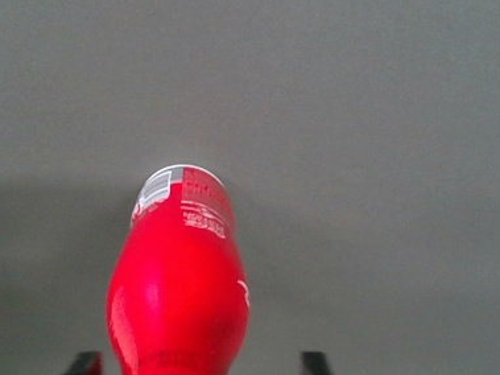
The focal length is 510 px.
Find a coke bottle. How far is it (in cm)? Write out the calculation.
Location: (177, 317)
Edges: (110, 340), (243, 340)
Size in pixels = 243 − 110 = 133 px
Actual size ≈ 4.2 cm
Depth = focal length × actual size / size in pixels = 510 × 4.2 / 133 = 16.1 cm
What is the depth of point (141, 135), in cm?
26.8
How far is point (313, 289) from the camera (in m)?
0.303
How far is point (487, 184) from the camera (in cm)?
29.2
